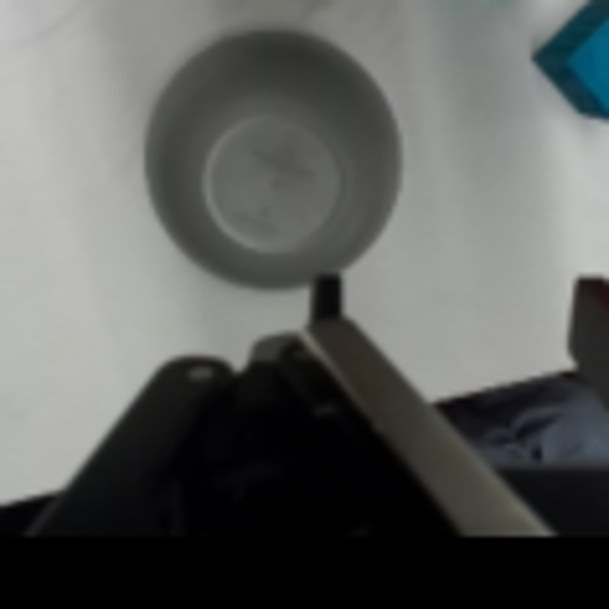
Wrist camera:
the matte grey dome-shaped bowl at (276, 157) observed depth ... 38.8 cm.
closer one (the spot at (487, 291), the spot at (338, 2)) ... The spot at (338, 2).
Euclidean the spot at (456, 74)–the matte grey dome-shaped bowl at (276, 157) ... 13.9 cm.
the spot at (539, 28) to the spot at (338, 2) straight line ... 13.9 cm.
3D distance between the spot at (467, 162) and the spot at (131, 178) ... 23.4 cm.
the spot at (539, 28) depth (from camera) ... 39.7 cm.
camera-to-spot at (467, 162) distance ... 43.0 cm.
